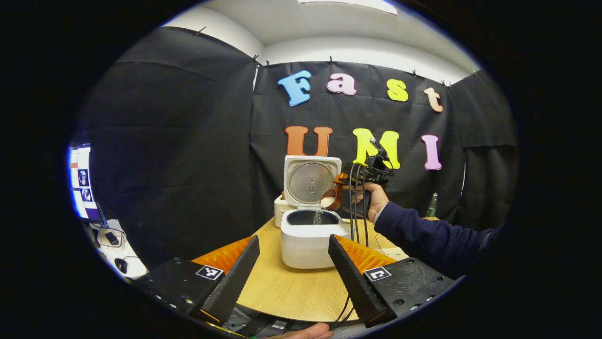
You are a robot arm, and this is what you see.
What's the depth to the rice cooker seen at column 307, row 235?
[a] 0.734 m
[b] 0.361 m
[b]

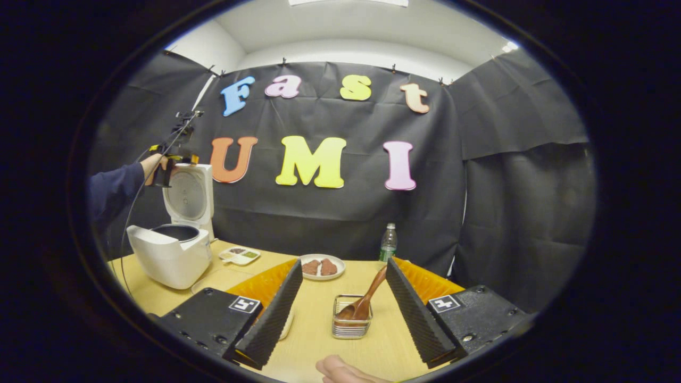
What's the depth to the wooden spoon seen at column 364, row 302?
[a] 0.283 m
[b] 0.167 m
[a]

